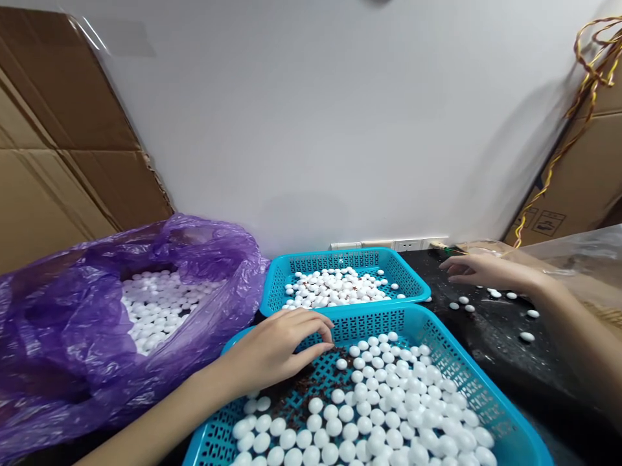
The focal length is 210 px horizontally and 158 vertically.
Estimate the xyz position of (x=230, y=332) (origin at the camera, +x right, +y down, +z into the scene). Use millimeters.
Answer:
(-101, 171, 288)

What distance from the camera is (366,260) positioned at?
0.496 metres

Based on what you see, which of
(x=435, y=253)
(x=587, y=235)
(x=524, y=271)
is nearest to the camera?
(x=524, y=271)

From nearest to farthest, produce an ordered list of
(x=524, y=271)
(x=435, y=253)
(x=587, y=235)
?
(x=524, y=271) → (x=587, y=235) → (x=435, y=253)

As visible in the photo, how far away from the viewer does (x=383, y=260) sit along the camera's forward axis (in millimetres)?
488

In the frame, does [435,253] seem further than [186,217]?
Yes

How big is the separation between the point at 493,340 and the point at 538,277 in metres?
0.169

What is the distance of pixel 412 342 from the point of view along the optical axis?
0.299 m

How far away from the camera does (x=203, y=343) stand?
0.266 metres

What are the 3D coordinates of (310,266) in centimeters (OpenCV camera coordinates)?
(0.1, 10.4, 49.6)

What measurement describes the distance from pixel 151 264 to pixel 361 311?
43.1 cm

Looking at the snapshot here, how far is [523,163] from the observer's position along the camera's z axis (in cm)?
44.2

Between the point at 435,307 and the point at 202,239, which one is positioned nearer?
the point at 435,307

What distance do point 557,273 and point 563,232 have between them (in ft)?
0.428

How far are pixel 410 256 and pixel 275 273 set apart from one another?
0.372 metres

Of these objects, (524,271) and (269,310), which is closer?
(524,271)

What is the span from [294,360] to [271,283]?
0.627 ft

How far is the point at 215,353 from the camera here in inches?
11.06

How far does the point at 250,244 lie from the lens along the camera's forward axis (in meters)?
0.360

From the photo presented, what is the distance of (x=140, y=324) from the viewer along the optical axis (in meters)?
0.388

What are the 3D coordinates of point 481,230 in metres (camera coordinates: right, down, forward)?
(0.506, -0.011, 0.547)

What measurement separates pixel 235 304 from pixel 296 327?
10.2 cm

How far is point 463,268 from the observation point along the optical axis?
329 mm
